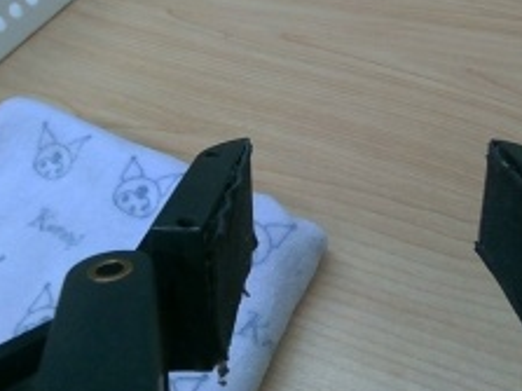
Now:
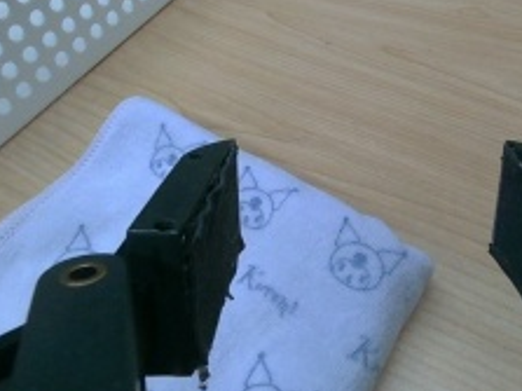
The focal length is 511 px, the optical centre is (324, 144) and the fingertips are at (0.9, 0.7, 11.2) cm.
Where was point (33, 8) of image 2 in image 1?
out of view
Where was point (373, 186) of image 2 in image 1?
[271, 168]
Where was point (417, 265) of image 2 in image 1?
[308, 237]
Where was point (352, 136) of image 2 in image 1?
[251, 123]
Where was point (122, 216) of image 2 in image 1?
[4, 221]
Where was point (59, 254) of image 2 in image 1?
out of view
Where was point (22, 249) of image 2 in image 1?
out of view
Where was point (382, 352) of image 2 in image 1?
[274, 326]
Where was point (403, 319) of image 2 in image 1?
[298, 293]
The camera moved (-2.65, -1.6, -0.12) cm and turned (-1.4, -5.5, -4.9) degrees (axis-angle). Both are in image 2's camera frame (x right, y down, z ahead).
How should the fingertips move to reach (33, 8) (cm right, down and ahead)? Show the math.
Same point in image 1: out of view, so can't triangulate
Depth by eye ≈ 28.3 cm
Right of the camera ≈ -16.3 cm
Down from the camera ≈ -7.6 cm
Offset = (right, down, depth) - fingertips = (-16.3, -7.6, 28.3) - (0.9, 0.7, 11.2) = (-17.2, -8.3, 17.1) cm
Is that point where the fingertips would close? no
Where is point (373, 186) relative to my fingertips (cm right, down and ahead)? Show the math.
Same point in image 1: (271, 168)
Lens distortion: small
Without the rotation = (271, 168) rotated by (1.4, 5.5, 4.9) degrees = (319, 153)
Parallax in x = 319 - 373 = -54 px
Pixels from centre = 319 - 324 = -5 px
Depth = (focal length * move right - pixels from centre * move ahead) / parallax = (511 * (-2.65) - (-5) * (-0.12)) / (-54) = (-1354.15 - 0.6) / (-54) = -1354.75 / (-54) = 25.1 cm
Right of the camera = (x - centre x) * depth / focal length = (373 - 324) * 25.1 / 511 = 2.4 cm
Down from the camera = (y - centre y) * depth / focal length = (186 - 144) * 25.1 / 511 = 2.1 cm
Offset = (right, down, depth) - fingertips = (2.4, 2.1, 25.1) - (0.9, 0.7, 11.2) = (1.5, 1.4, 13.9) cm
Is that point where the fingertips would close? no
